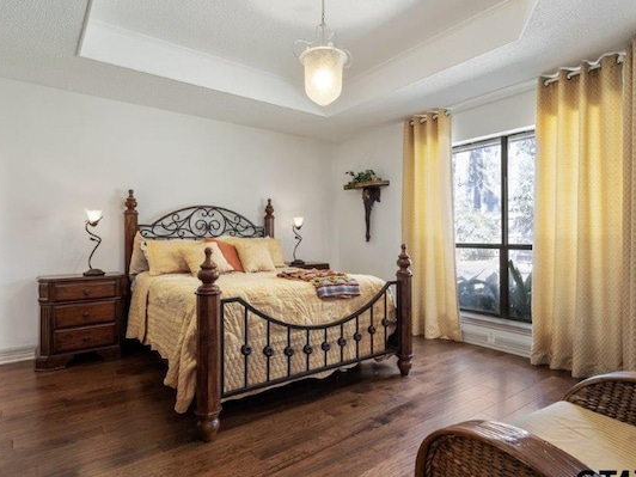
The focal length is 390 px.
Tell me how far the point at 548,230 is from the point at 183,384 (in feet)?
9.89

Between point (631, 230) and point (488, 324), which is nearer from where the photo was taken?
point (631, 230)

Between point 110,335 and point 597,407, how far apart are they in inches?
135

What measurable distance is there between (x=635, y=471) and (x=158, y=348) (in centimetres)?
264

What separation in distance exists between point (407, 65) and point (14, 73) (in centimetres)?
329

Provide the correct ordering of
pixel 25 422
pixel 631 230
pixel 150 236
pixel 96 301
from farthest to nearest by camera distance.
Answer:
pixel 150 236, pixel 96 301, pixel 631 230, pixel 25 422

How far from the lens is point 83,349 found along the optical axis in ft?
10.5

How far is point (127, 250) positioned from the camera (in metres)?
3.75

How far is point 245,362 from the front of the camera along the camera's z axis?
2319 mm

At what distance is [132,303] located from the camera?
3437mm

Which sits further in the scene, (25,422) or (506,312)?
(506,312)

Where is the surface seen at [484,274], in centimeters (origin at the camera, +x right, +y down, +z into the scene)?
(172, 37, 403)

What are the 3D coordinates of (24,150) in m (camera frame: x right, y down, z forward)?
(-2.55, -0.77, 3.32)

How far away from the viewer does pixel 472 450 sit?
3.01 ft

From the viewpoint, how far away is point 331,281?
279 centimetres

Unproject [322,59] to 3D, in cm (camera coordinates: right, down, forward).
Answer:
(2, -103, 222)

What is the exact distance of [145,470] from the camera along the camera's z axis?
1770 mm

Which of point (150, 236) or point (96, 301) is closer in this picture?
point (96, 301)

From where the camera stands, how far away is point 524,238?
12.0 feet

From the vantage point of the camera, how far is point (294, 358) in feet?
8.39

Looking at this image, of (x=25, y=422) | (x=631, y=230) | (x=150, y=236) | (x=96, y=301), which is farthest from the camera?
(x=150, y=236)

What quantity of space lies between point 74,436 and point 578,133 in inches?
157

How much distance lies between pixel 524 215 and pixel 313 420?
107 inches
